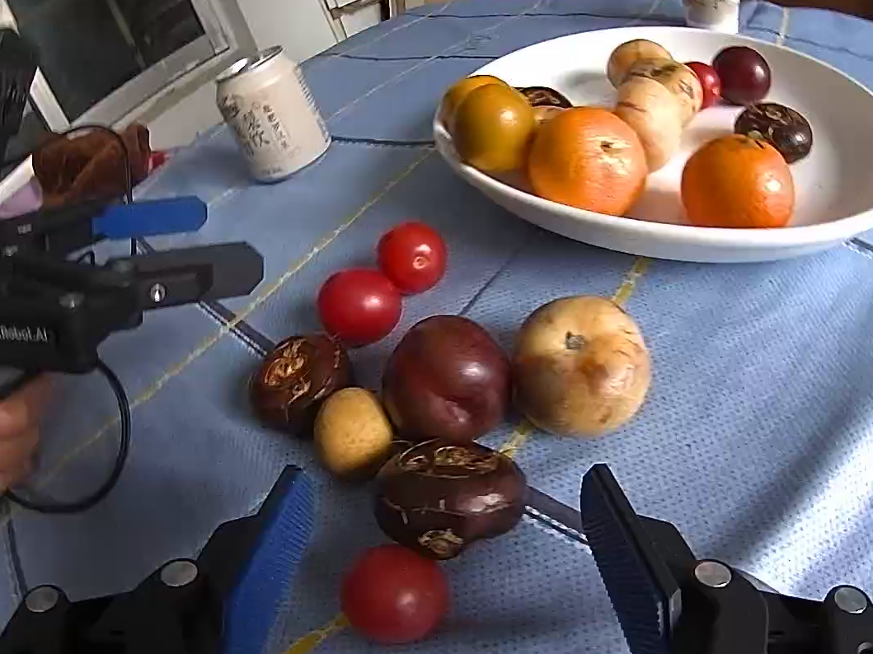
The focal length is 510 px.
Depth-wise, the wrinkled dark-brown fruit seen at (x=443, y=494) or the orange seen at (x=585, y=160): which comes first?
wrinkled dark-brown fruit
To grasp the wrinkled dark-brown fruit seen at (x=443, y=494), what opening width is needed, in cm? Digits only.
3.7
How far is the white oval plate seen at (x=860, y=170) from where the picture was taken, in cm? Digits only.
17.8
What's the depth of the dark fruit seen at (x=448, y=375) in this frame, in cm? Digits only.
14.3
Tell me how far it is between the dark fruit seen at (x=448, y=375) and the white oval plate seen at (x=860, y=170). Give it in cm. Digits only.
22.6
